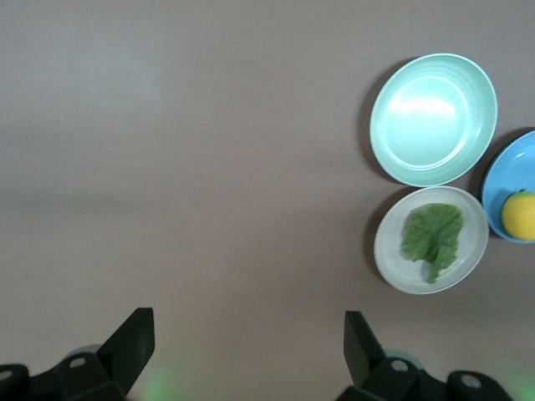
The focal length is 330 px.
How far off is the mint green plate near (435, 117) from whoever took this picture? Approximately 0.508 m.
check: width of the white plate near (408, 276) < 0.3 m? Yes
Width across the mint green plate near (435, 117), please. Looks like 0.199 m.
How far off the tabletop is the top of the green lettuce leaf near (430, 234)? Its top is 0.020 m up.
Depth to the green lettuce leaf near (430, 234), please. 0.554 m from the camera.
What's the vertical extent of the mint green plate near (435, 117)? Its top is 0.023 m up.
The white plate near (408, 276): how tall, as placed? I'd say 0.020 m.
